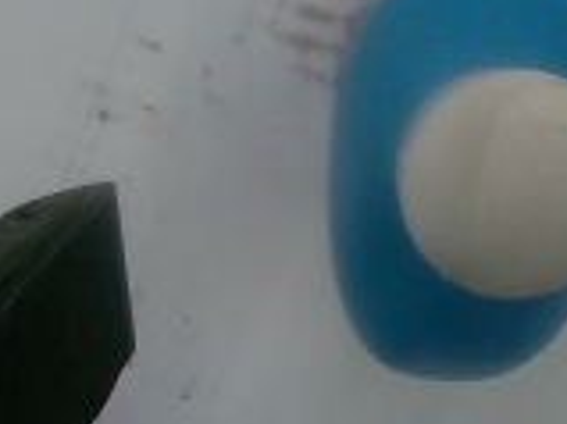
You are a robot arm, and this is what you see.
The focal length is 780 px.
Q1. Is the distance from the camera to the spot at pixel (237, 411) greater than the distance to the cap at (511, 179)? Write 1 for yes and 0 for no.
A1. 1

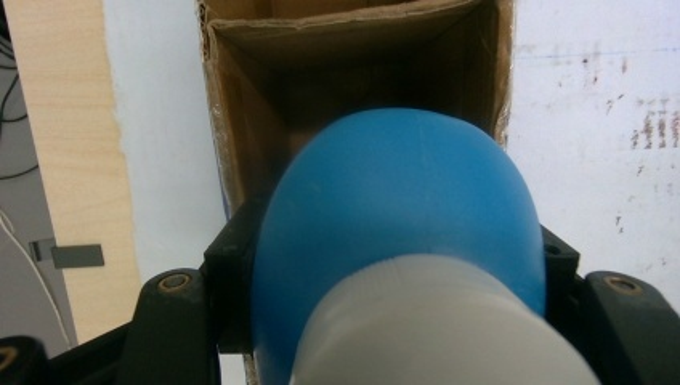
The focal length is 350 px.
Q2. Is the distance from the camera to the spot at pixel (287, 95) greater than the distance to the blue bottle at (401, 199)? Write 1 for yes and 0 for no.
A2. 1

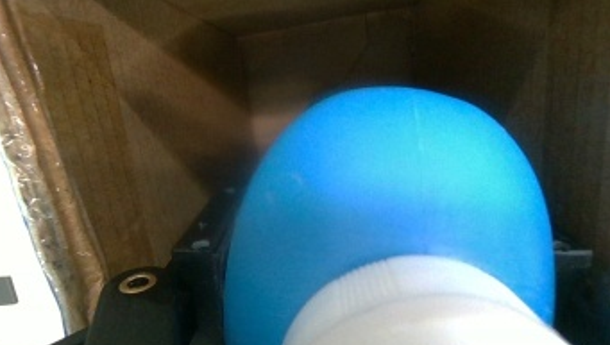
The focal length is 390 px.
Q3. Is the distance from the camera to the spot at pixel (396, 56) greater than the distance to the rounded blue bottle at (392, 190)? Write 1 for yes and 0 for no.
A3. 1

